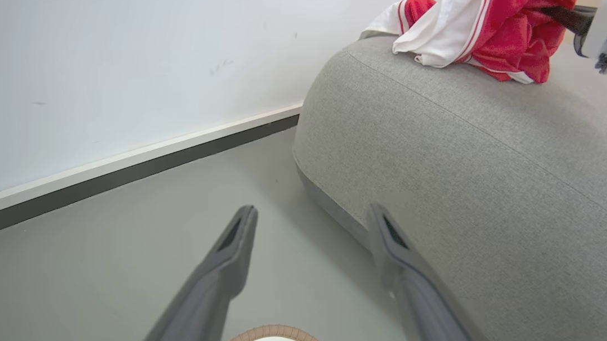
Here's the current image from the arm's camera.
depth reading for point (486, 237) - 31.1 cm.
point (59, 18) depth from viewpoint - 35.4 cm.
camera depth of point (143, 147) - 53.9 cm.
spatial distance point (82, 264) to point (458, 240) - 56.2 cm.
